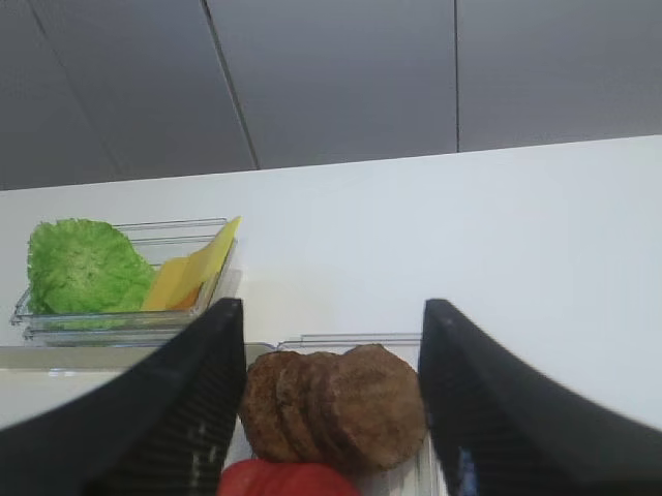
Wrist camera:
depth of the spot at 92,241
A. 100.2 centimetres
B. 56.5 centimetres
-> B
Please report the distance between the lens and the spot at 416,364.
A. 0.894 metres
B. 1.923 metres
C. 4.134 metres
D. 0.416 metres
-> D
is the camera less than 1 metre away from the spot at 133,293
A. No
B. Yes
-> B
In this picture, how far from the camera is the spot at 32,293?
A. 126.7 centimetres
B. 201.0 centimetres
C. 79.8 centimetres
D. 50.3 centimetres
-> D
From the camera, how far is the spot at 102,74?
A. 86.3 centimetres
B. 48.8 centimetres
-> A
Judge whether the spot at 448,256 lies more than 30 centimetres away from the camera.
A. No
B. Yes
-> B
